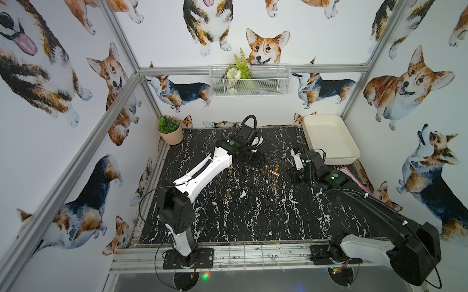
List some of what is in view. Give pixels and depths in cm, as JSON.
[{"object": "potted green plant", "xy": [170, 128], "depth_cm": 105.1}, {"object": "white wire basket", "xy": [231, 79], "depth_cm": 85.9}, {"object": "fern and white flower", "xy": [238, 73], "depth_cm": 82.9}]
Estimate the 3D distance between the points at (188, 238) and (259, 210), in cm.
38.6
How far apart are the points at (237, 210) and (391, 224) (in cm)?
60.8
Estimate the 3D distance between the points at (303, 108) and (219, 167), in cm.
82.1
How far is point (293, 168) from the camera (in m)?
0.715
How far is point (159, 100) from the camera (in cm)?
109.5
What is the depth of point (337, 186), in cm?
53.7
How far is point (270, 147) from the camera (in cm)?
114.3
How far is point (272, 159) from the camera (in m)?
1.081
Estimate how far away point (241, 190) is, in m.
0.951
